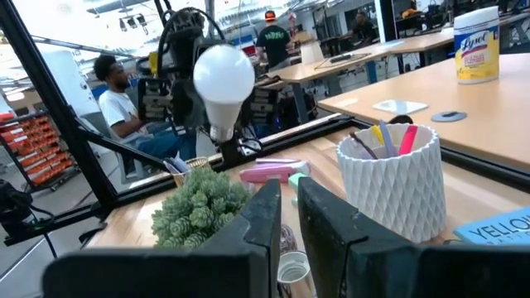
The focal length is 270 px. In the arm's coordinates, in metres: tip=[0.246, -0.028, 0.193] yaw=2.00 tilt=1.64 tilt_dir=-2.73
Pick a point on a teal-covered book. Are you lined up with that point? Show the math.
Teal-covered book: pixel (503, 230)
Spot straight below the gripper: below the image
Offset right in the image ≈ 0.186 m
Offset up in the image ≈ 0.135 m
Image right, in the arm's axes = (cos(yaw), sin(yaw)) = (cos(2.00), sin(2.00)) = (-0.416, 0.909)
Image up, in the arm's axes = (-sin(yaw), cos(yaw)) = (-0.909, -0.416)
Move = offset right × image right + offset up × image up = 0.186 × (-0.416, 0.909) + 0.135 × (-0.909, -0.416) = (-0.200, 0.113) m
Target = tip + move = (0.246, -0.028) + (-0.200, 0.113) = (0.046, 0.085) m
Distance to move = √((-0.200)² + 0.113²) = 0.230 m
Lined up (within 0.02 m)? 0.230 ≥ 0.02, so no
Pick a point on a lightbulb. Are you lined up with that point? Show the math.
Lightbulb: pixel (224, 70)
Spot straight below the gripper: below the image
Offset right in the image ≈ -0.035 m
Offset up in the image ≈ 0.159 m
Image right, in the arm's axes = (cos(yaw), sin(yaw)) = (cos(2.00), sin(2.00)) = (-0.416, 0.909)
Image up, in the arm's axes = (-sin(yaw), cos(yaw)) = (-0.909, -0.416)
Move = offset right × image right + offset up × image up = -0.035 × (-0.416, 0.909) + 0.159 × (-0.909, -0.416) = (-0.130, -0.098) m
Target = tip + move = (0.246, -0.028) + (-0.130, -0.098) = (0.116, -0.126) m
Distance to move = √((-0.130)² + (-0.098)²) = 0.163 m
Lined up (within 0.02 m)? 0.163 ≥ 0.02, so no
